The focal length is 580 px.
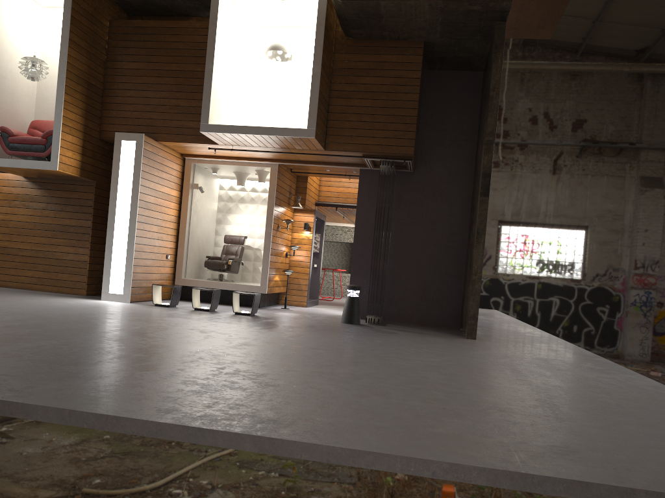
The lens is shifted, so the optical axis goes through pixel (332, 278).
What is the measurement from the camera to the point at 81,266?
439 inches

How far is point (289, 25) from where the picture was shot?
37.0 ft

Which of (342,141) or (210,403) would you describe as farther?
(342,141)

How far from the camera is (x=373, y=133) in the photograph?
10215mm

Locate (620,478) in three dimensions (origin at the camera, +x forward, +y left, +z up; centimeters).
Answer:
(287, -144, -100)

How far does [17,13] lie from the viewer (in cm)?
1067

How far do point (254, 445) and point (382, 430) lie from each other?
0.77m

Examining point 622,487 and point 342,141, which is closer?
point 622,487

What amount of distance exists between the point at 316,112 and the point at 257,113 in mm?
2362

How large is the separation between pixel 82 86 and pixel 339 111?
4.69 m

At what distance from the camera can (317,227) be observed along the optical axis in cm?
1473

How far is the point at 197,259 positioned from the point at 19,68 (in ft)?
16.4

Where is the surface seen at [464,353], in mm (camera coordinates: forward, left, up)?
(7372, -1685, -976)

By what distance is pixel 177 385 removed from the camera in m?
4.08

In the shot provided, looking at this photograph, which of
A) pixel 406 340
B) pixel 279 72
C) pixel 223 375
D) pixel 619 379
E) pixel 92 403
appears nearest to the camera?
pixel 92 403

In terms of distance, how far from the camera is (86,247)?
11122 mm

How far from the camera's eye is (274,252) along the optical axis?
12.2 meters

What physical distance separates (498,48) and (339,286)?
13.0 meters

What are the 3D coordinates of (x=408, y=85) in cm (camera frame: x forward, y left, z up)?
(1013, -134, 339)

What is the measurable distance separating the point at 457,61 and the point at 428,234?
3.32 m

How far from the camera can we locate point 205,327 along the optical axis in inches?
306

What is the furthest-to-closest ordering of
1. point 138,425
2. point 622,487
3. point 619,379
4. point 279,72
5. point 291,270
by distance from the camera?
point 291,270 > point 279,72 > point 619,379 > point 138,425 > point 622,487

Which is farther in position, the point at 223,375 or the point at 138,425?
the point at 223,375
